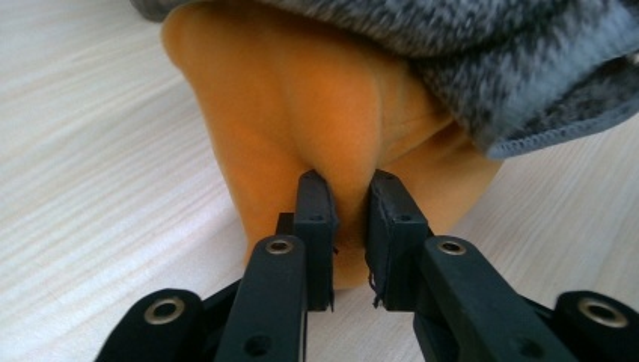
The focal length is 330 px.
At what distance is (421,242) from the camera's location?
0.08m

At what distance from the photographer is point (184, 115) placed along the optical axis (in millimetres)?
207

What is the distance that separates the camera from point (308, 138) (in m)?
0.09

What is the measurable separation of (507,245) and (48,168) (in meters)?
0.25

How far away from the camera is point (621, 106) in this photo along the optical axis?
91 millimetres

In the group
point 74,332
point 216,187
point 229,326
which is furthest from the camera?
point 216,187

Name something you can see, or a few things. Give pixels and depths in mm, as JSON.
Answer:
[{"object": "orange cloth", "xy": [302, 97], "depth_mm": 105}, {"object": "grey knit", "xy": [490, 52], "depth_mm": 89}]

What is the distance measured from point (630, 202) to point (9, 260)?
32.3cm

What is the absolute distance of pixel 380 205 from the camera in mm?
86

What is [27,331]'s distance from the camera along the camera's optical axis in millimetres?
133

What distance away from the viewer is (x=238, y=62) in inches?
4.41

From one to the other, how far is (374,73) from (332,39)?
0.02m

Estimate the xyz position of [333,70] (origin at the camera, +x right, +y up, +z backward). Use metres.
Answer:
(0.004, 0.034, -0.099)

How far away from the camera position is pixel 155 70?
0.758ft

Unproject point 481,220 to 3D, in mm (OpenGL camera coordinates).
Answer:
(87, -21, -175)

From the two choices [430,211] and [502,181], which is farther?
[502,181]

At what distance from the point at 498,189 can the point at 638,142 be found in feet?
0.38

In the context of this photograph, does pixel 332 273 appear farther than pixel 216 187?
No
